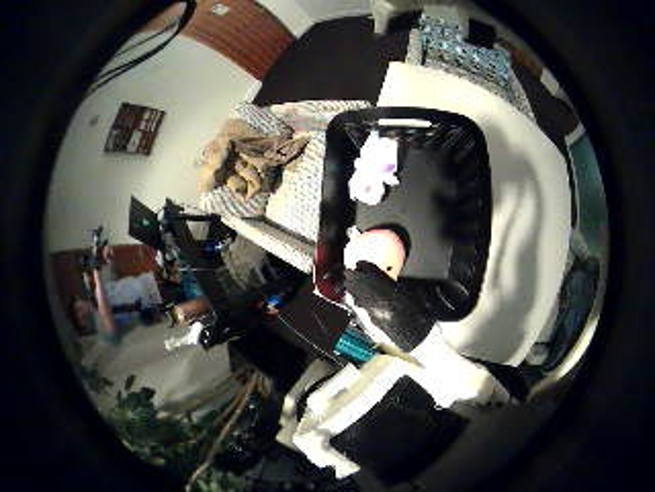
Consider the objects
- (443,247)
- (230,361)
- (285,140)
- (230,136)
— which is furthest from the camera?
(230,361)

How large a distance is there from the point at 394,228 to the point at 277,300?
972 millimetres

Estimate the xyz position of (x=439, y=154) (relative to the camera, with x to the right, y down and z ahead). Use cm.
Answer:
(27.7, -20.9, 28.2)

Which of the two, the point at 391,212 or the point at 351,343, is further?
the point at 351,343

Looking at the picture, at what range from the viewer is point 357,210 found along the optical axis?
37.4cm

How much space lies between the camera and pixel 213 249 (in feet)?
4.246

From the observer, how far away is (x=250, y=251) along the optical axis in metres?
1.065

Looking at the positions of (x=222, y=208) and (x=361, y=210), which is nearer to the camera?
(x=361, y=210)

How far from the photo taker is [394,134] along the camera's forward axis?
0.897 ft

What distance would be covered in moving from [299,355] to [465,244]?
1599mm

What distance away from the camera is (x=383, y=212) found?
1.144 ft

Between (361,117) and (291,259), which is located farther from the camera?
(291,259)

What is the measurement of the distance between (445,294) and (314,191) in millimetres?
728

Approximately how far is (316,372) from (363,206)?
4.360 ft

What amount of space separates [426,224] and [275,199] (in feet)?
2.746

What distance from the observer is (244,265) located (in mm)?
1081

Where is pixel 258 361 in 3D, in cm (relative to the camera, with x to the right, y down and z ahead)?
(-54.7, 101.3, 103.3)

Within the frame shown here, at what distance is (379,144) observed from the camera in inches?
11.19

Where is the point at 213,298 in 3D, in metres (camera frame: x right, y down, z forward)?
(-0.483, 0.248, 0.566)

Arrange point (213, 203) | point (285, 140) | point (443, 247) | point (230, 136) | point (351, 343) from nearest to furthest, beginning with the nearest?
1. point (443, 247)
2. point (351, 343)
3. point (230, 136)
4. point (213, 203)
5. point (285, 140)

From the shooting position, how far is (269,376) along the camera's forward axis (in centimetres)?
93.8

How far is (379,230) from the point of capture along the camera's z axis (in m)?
0.279

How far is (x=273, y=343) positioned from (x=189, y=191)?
209.4 cm
